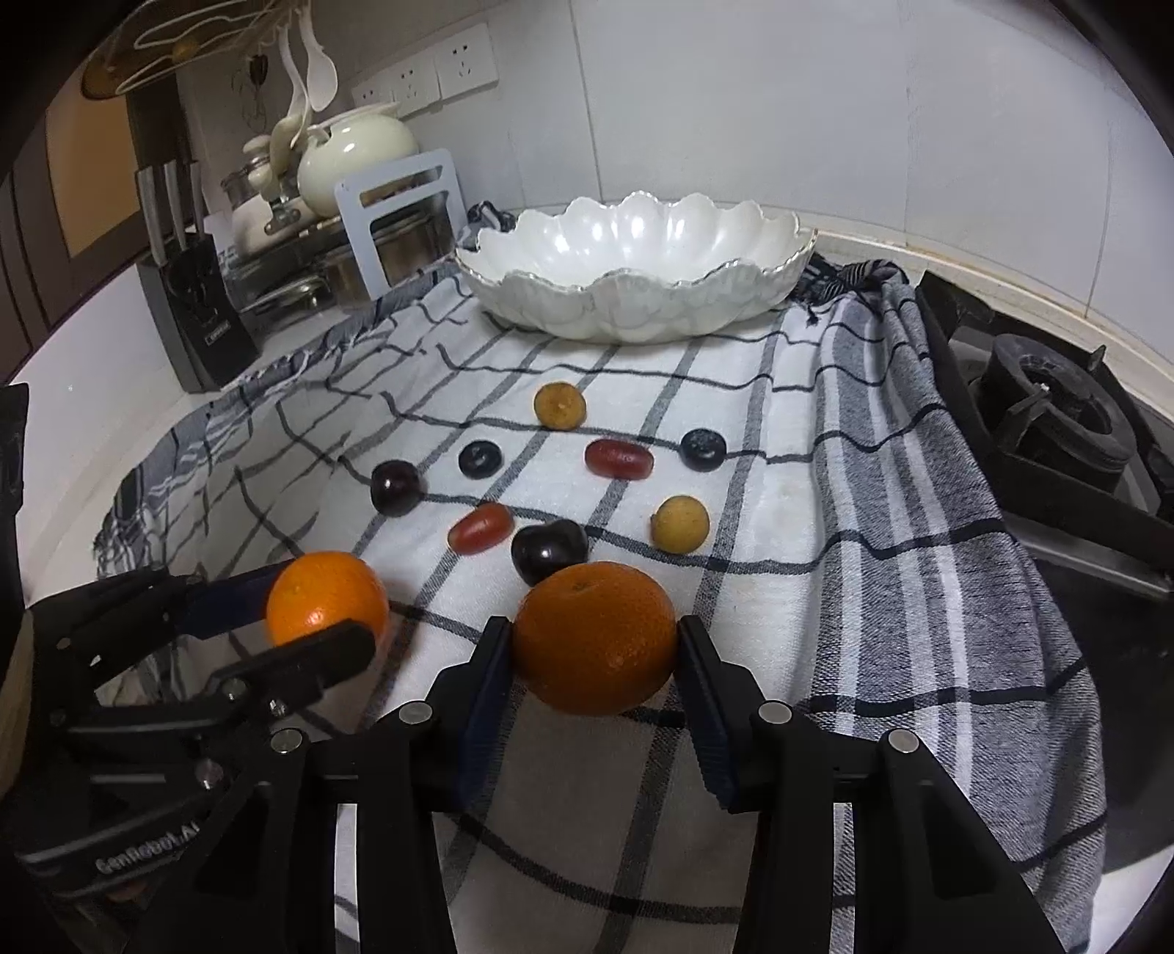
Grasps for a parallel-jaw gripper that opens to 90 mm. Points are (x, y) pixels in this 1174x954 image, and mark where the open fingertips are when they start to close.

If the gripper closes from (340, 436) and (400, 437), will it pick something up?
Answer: Yes

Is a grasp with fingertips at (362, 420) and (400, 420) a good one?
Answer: Yes

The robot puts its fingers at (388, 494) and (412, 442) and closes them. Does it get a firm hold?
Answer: No

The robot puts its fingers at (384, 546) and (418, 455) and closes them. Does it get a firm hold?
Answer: Yes

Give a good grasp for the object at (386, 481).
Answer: [[378, 545], [423, 454]]

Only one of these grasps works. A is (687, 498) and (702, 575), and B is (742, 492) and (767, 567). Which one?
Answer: A

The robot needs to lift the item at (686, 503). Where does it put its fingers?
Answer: [[659, 481], [692, 604]]

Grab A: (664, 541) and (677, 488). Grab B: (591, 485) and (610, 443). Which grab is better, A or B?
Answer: B

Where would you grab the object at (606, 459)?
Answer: [[593, 509], [641, 428]]

